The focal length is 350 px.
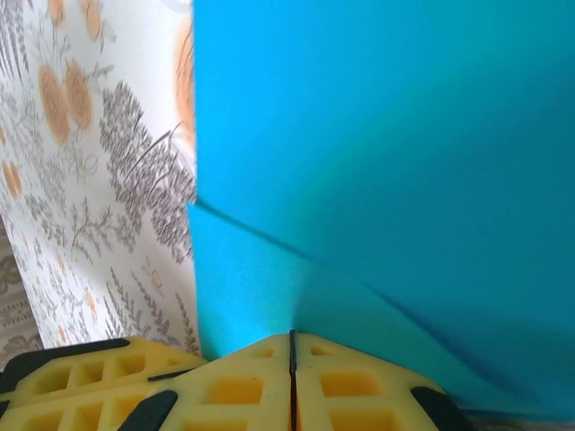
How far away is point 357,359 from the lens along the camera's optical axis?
0.073 meters

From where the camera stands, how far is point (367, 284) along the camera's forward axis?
0.241ft

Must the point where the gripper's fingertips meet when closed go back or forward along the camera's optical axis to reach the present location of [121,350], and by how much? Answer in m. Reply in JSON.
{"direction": "forward", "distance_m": 0.036}

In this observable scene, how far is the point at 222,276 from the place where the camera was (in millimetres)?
111

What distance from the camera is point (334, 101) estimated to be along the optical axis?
6.7 centimetres

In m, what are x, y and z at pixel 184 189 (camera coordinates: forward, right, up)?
(0.114, -0.034, 0.009)

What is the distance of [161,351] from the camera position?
13.0 cm

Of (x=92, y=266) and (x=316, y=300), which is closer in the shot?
(x=316, y=300)

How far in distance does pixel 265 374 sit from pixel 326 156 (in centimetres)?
4.5

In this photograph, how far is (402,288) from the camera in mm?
68

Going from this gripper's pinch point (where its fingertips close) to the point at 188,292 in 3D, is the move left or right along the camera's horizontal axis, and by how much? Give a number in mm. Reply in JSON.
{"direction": "left", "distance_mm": 40}

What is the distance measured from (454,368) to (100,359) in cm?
11.8

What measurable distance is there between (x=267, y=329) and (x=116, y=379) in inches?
2.32

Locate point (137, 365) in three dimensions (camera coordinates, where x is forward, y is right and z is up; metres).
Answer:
(0.130, -0.057, -0.056)

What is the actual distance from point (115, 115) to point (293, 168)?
0.094m

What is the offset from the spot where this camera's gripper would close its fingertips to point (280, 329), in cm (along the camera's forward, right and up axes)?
(0.3, -0.4, 0.4)

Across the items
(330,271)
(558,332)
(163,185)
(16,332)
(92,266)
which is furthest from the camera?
(16,332)

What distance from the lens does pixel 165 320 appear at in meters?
0.155

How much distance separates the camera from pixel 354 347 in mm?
80

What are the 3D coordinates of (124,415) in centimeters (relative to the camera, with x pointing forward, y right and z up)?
(10.9, -5.2, -6.3)

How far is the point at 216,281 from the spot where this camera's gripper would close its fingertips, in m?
0.035

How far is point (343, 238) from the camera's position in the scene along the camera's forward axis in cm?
7.5

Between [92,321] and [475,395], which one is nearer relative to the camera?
[475,395]

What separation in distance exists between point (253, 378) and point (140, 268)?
10.8 centimetres

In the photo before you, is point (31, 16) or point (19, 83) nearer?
point (31, 16)

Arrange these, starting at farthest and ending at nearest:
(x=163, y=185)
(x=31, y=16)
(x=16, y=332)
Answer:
(x=16, y=332), (x=31, y=16), (x=163, y=185)

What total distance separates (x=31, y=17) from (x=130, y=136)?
10.5cm
